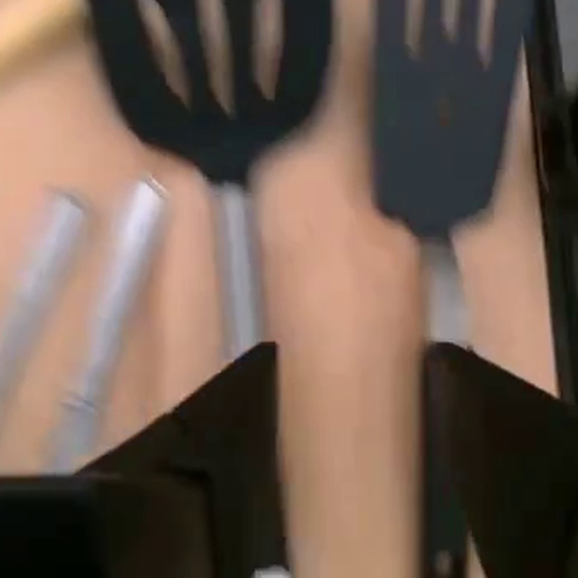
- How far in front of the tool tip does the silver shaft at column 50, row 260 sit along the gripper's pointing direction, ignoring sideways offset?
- about 0.143 meters
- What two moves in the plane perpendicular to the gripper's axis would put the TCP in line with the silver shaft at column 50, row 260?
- 0.128 meters left, 0.024 meters down
